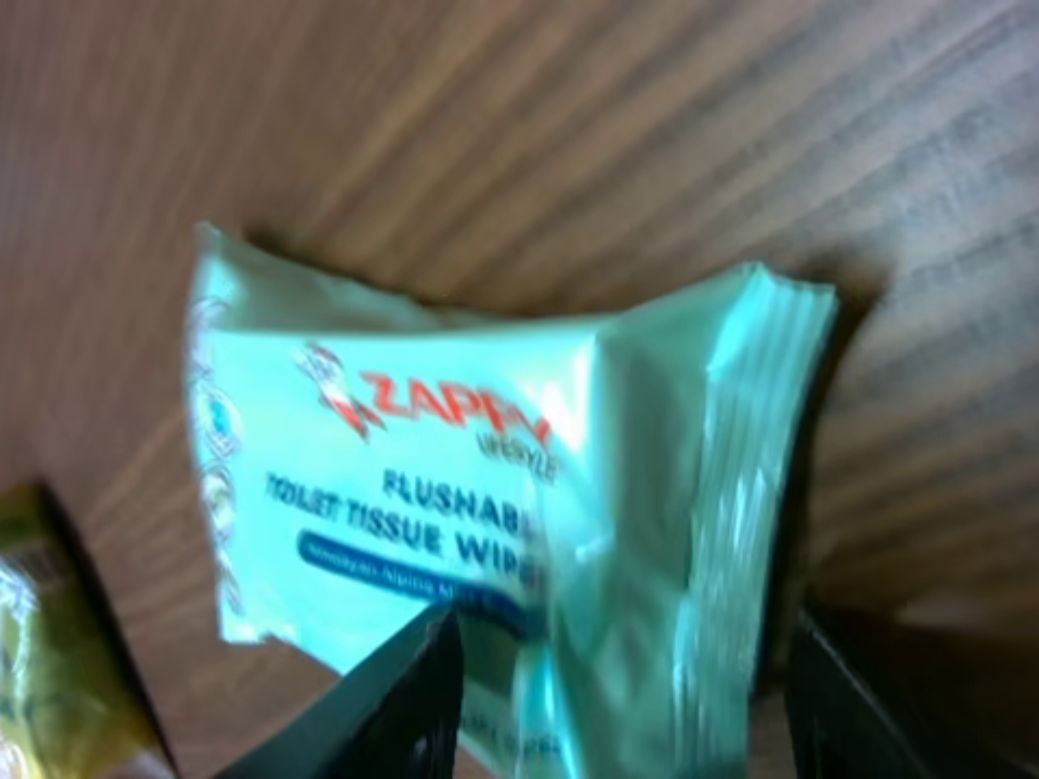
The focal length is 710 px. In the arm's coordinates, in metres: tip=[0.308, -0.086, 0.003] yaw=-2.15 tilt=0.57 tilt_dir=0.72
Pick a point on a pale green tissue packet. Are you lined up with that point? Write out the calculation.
Pale green tissue packet: at (522, 468)
Spot straight below the gripper: (622, 644)
Error right in the picture ≈ -0.014 m
Error up in the picture ≈ 0.025 m
Picture right, in the arm's axes = (cos(yaw), sin(yaw)) = (cos(-2.15), sin(-2.15)) = (-0.547, -0.837)
Picture up, in the arm's axes = (-sin(yaw), cos(yaw)) = (0.837, -0.547)
Move = error right · picture right + error up · picture up = -0.014 · (-0.547, -0.837) + 0.025 · (0.837, -0.547) = (0.029, -0.002) m
Goal = tip + move = (0.308, -0.086) + (0.029, -0.002) = (0.337, -0.088) m
Distance to move = √(0.029² + (-0.002)²) = 0.029 m
Lined up (within 0.02 m)? 0.029 ≥ 0.02, so no
